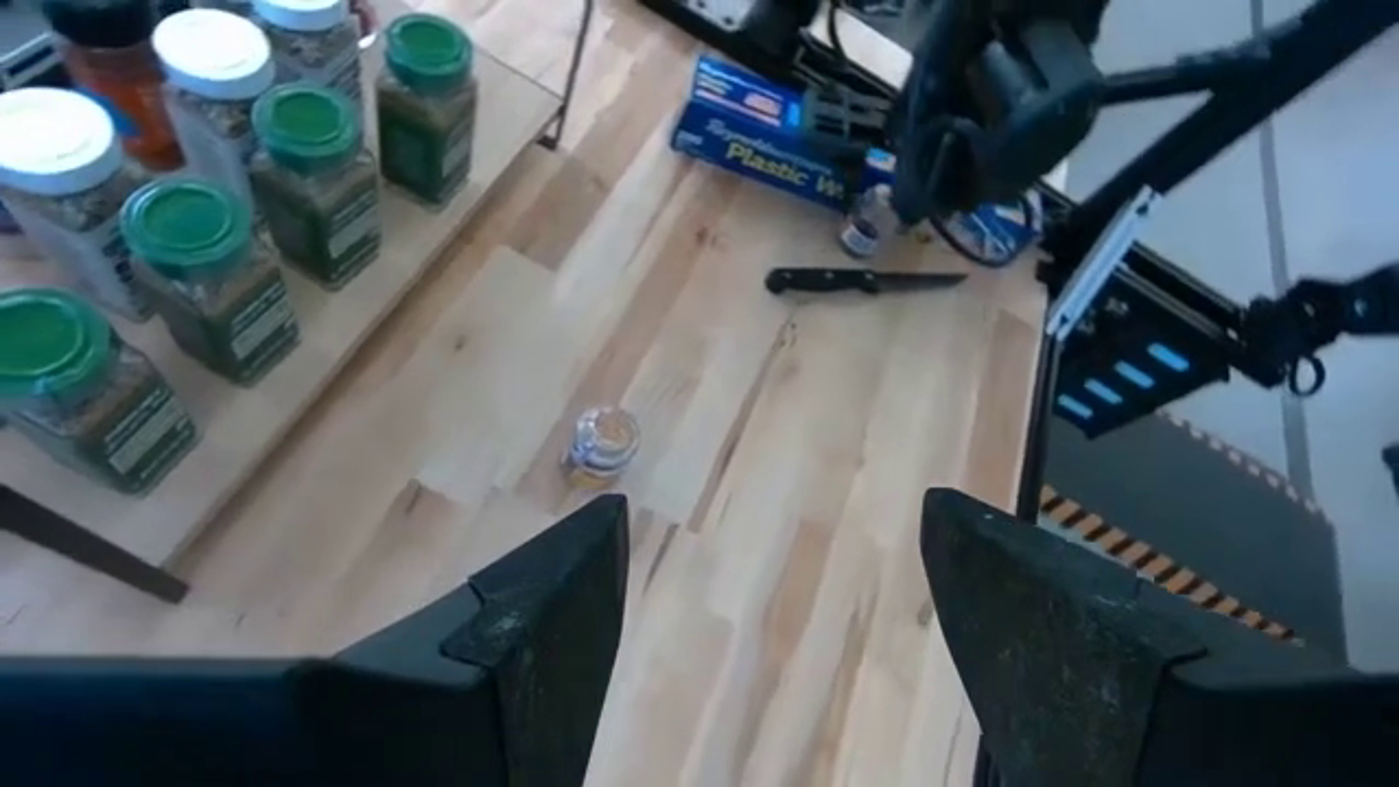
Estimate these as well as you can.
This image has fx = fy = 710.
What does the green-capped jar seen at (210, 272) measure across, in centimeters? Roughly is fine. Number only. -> 6
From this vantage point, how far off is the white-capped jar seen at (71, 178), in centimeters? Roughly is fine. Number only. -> 28
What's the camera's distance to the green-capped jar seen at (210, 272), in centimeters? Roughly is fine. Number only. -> 29
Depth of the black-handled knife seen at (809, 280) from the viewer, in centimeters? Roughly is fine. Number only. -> 58
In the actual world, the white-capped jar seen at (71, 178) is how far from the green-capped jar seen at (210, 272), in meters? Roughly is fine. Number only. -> 0.06
